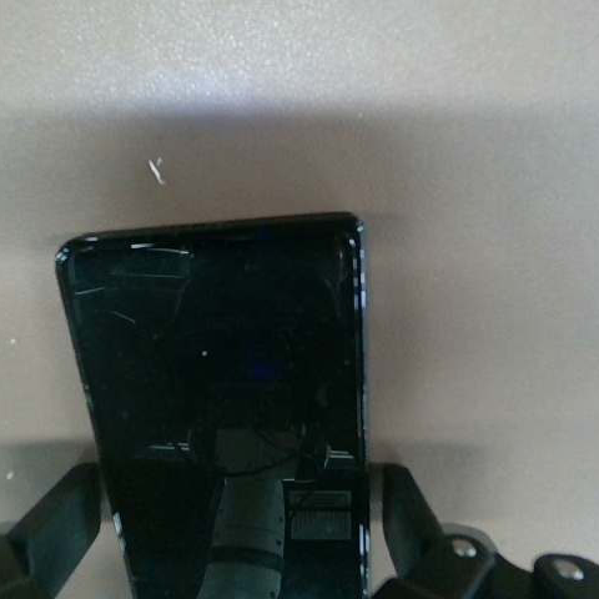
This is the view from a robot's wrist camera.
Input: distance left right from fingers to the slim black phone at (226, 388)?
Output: Left: 2 millimeters.
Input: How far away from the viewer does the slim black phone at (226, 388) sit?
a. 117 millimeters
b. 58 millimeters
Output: a
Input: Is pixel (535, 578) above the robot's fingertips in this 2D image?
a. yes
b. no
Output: b
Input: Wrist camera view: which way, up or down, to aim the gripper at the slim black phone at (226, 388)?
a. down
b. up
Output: b
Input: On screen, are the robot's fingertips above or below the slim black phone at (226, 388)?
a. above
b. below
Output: b
